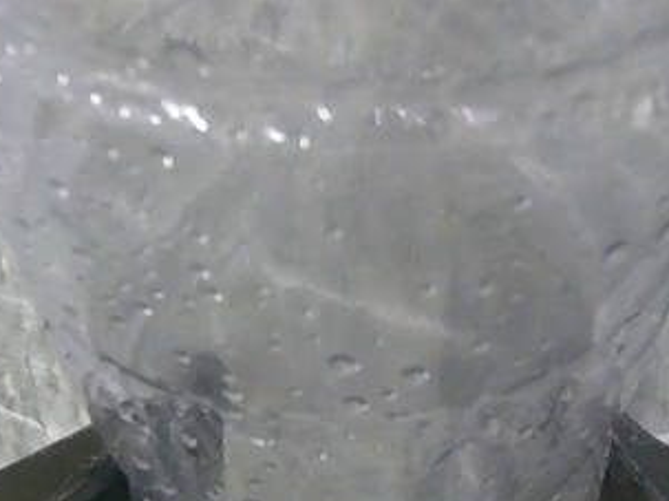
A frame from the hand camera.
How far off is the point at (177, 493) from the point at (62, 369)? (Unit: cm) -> approx. 21cm
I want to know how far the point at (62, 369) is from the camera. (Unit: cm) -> approx. 29cm
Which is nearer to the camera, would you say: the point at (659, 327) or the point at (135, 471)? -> the point at (135, 471)
